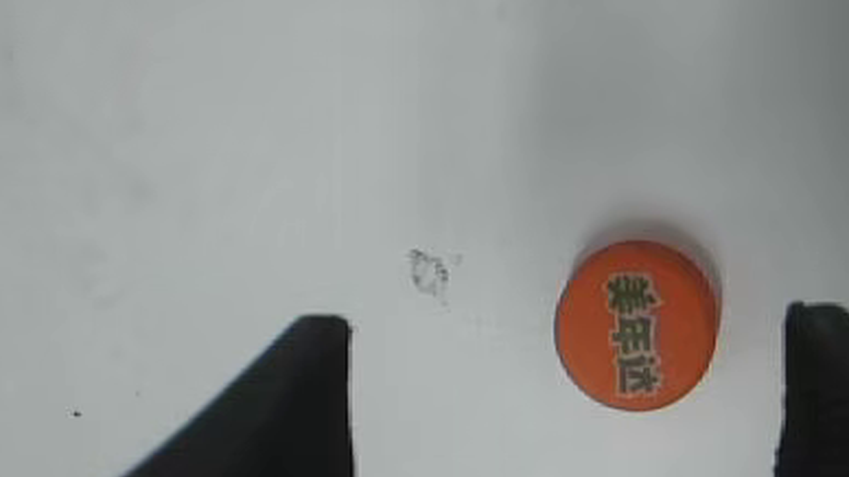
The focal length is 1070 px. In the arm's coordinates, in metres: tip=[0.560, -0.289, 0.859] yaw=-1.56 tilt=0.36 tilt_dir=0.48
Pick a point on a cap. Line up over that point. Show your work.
Cap: pixel (633, 320)
Where the gripper would land: (623, 281)
Error right in the image ≈ 0.002 m
Error up in the image ≈ -0.007 m
Image right, in the arm's axes = (cos(yaw), sin(yaw)) = (cos(-1.56), sin(-1.56)) = (0.011, -1.000)
Image up, in the arm's axes = (-sin(yaw), cos(yaw)) = (1.000, 0.011)
Move = error right × image right + error up × image up = 0.002 × (0.011, -1.000) + (-0.007) × (1.000, 0.011) = (-0.007, -0.002) m
Target = tip + move = (0.560, -0.289) + (-0.007, -0.002) = (0.553, -0.291) m
Distance to move = √((-0.007)² + (-0.002)²) = 0.007 m
Lined up before moving (within 0.02 m)? 0.007 < 0.02, so yes
